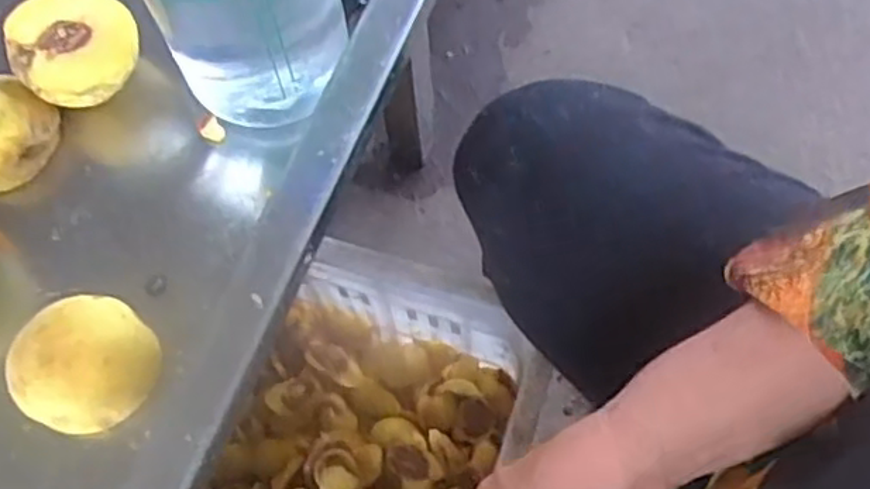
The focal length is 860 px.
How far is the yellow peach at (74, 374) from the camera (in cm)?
40.7
